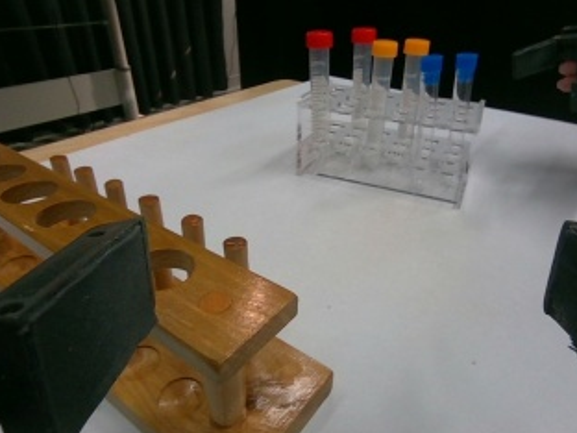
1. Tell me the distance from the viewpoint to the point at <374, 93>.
35.8 centimetres
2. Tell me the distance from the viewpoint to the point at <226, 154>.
43.0 centimetres
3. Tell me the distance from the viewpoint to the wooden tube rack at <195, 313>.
11.9 centimetres
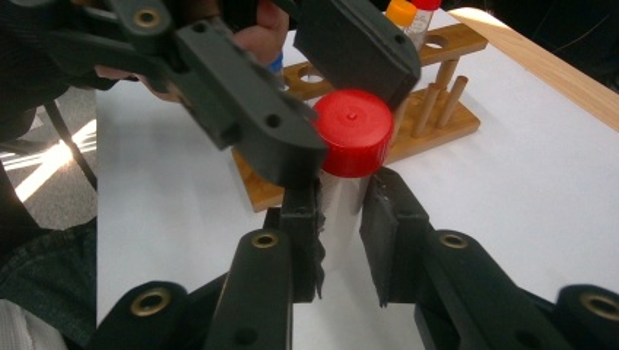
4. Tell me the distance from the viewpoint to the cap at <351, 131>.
6.6 centimetres
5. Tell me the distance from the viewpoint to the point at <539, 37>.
122.0 centimetres
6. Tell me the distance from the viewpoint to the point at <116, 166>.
29.9 centimetres
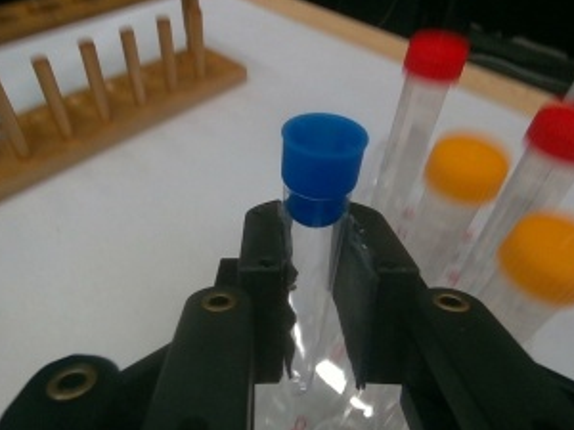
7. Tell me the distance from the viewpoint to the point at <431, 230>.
13.2 centimetres
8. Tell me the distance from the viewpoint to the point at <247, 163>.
29.7 centimetres
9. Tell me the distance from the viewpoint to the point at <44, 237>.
23.9 centimetres
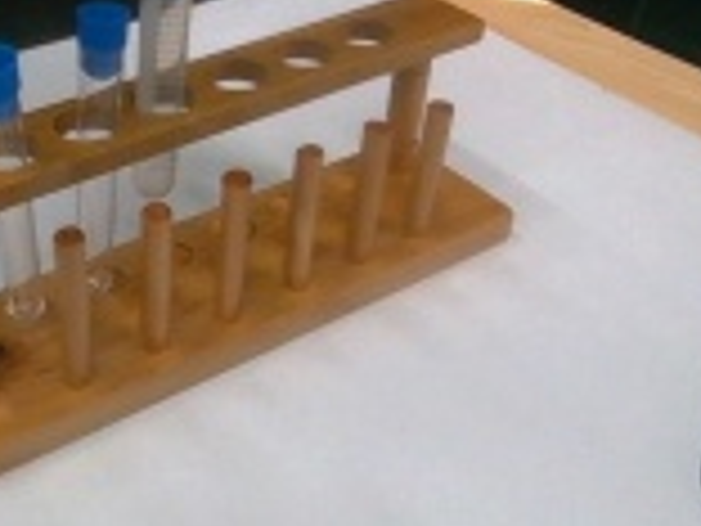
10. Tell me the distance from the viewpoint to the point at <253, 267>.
36.8 centimetres
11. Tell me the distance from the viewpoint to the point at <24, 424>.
29.6 centimetres
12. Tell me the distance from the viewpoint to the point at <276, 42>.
36.3 centimetres
